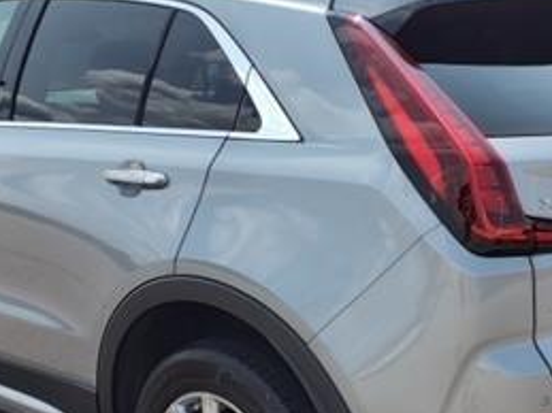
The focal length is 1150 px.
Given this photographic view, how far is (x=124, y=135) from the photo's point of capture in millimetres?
3374

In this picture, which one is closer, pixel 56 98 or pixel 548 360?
pixel 548 360

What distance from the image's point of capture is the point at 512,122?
271cm

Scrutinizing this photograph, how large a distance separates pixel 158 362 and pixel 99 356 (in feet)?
0.65

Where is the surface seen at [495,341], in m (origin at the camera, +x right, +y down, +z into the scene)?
(0.49, 0.30, 2.55)

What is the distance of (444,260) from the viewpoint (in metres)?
2.54

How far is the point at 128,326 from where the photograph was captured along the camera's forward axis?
10.7 feet

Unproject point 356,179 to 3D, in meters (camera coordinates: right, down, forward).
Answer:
(0.19, -0.06, 2.70)

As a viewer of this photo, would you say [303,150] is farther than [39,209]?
No

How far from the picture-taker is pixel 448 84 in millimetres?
2756

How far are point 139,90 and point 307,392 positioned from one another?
3.62ft

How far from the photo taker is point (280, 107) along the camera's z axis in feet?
9.71

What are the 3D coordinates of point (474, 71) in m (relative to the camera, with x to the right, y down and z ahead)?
(0.48, -0.33, 2.83)

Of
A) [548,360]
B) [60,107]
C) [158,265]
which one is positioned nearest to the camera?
[548,360]

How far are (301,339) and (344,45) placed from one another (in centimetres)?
73

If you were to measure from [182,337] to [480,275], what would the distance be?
1.05 meters

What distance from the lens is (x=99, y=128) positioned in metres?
3.48

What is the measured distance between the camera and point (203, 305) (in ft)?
10.1

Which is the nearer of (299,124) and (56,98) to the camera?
(299,124)

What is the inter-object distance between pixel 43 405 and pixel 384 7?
1.73 meters

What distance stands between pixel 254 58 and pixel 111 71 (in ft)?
2.13

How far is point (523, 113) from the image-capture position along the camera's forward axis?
2751 millimetres

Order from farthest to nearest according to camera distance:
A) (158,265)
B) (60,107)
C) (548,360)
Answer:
(60,107) → (158,265) → (548,360)
